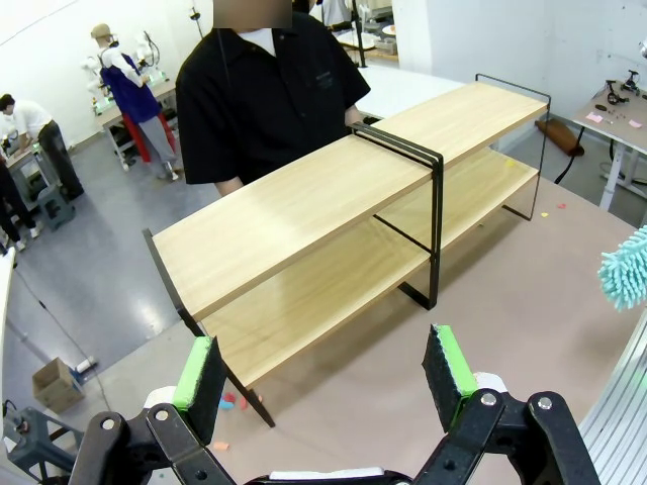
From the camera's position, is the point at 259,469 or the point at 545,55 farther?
the point at 545,55

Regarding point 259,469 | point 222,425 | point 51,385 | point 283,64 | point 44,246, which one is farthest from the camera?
point 44,246

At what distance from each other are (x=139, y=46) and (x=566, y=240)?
4.51 meters

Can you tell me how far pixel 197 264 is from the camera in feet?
1.51

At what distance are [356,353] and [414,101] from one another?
1.29 m

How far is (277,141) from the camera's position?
0.75 metres

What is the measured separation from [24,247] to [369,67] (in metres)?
3.53

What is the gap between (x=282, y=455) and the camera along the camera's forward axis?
572 millimetres

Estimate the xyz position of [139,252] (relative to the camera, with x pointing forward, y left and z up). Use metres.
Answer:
(2.391, 1.311, -0.030)

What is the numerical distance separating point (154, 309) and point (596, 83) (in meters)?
3.93

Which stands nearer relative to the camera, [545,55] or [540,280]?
[540,280]

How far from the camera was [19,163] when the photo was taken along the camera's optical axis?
2559mm

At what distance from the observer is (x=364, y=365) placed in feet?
2.24

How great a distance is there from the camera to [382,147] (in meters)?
0.59

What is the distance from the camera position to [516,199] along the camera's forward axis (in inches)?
37.54

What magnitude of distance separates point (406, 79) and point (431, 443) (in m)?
1.81

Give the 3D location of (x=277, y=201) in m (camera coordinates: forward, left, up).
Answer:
(0.529, 0.067, 0.067)

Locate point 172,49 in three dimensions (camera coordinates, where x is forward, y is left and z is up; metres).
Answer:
(3.977, 1.946, 2.566)

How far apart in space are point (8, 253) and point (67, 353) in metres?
0.82

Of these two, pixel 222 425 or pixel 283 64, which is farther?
pixel 283 64

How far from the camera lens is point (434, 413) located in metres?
0.58

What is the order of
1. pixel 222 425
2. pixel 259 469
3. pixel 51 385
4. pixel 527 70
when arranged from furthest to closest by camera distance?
pixel 527 70 → pixel 51 385 → pixel 222 425 → pixel 259 469

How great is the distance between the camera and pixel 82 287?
7.270ft
